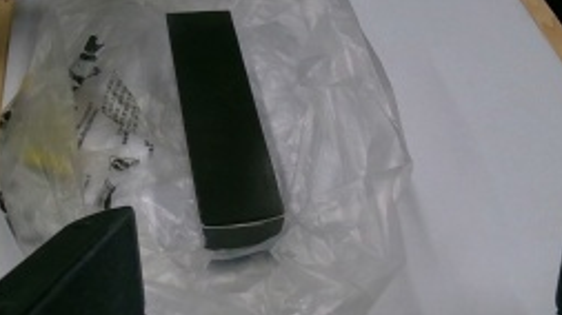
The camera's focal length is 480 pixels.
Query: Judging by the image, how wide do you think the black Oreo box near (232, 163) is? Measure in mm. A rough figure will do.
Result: roughly 46 mm
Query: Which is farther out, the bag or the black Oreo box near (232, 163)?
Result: the black Oreo box
